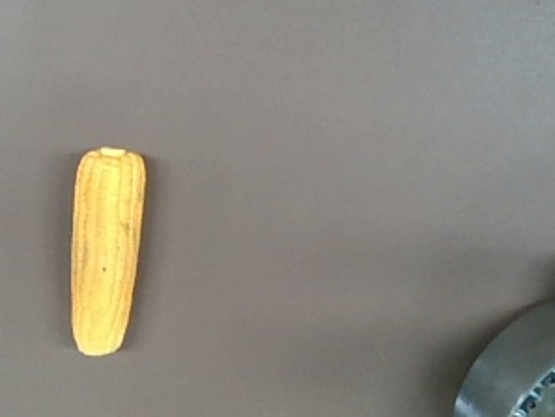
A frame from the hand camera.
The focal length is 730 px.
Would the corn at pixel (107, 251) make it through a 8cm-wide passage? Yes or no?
Yes
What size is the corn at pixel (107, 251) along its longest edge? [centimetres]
15.7cm
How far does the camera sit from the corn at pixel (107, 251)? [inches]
20.6in
